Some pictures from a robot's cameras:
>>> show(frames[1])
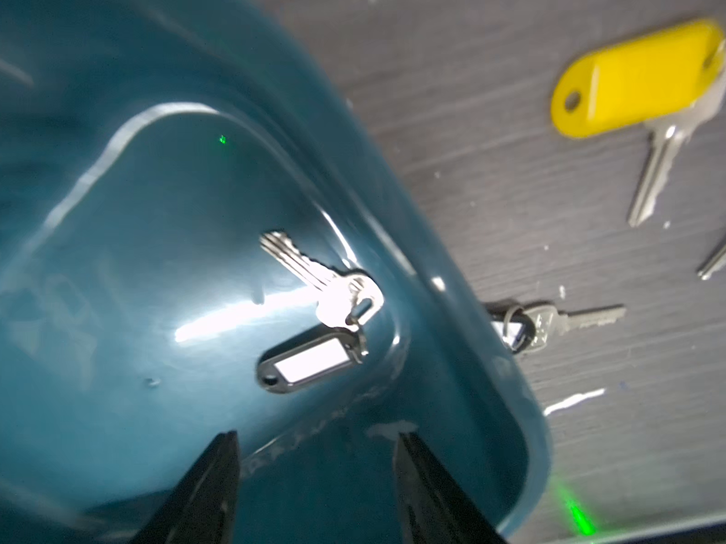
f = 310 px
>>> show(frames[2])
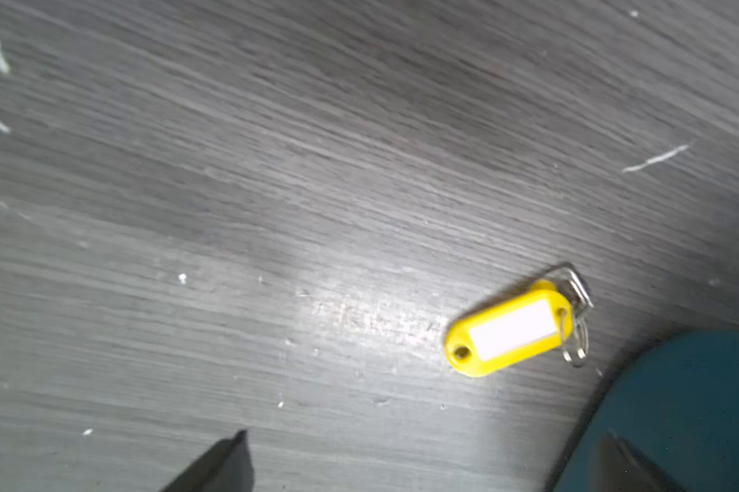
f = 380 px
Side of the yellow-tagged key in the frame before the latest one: right.
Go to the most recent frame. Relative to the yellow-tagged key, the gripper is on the left.
